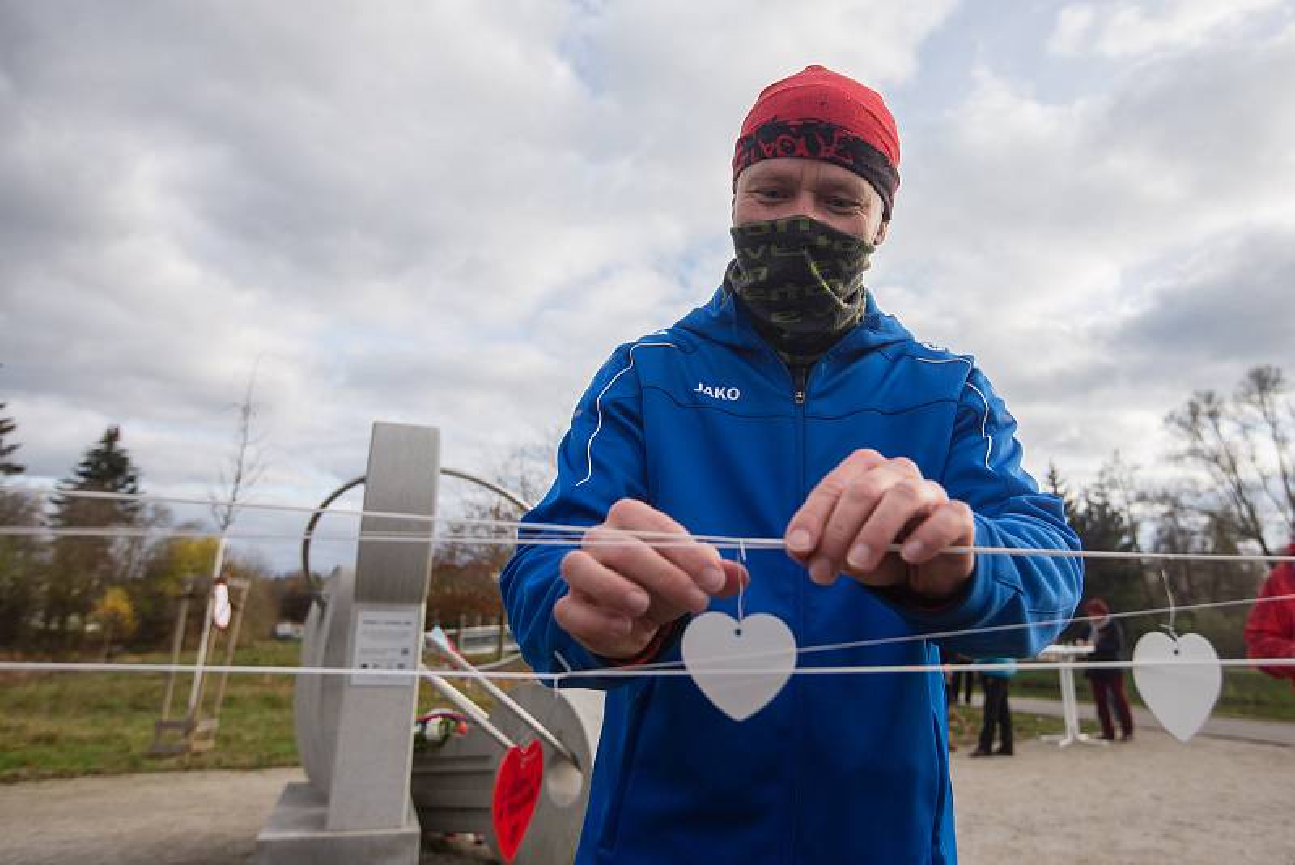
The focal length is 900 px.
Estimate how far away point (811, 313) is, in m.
1.175
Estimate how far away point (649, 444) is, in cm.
110.3
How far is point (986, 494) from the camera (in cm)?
103.4
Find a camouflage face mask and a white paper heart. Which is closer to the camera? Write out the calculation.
Camouflage face mask: pixel (798, 282), depth ≈ 116.2 cm
White paper heart: pixel (737, 656), depth ≈ 78.0 cm
Depths: 78.0 < 116.2
Closer: white paper heart
